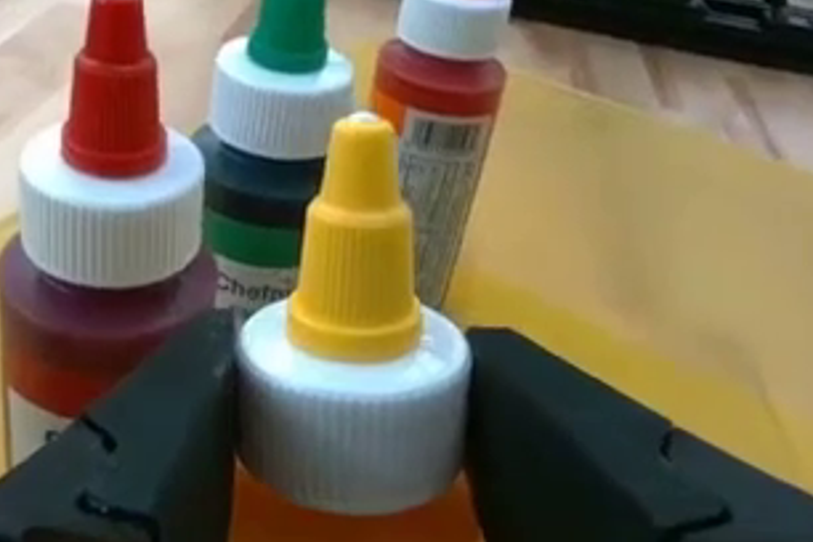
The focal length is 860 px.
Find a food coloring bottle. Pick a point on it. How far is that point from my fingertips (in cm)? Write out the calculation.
Where the fingertips would meet: at (358, 355), depth ≈ 11.0 cm
Food coloring bottle: at (107, 277), depth ≈ 12.0 cm
Forward = object depth - fingertip depth = 12.0 - 11.0 = 1.0 cm
Right of the fingertips ≈ -3.4 cm
Down from the fingertips ≈ -0.9 cm
Straight-line distance = √(forward² + right² + down²) = √(1.0² + (-3.4)² + (-0.9)²) = 3.7 cm
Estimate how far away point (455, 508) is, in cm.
9.6
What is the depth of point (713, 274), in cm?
24.1
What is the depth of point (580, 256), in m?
0.26
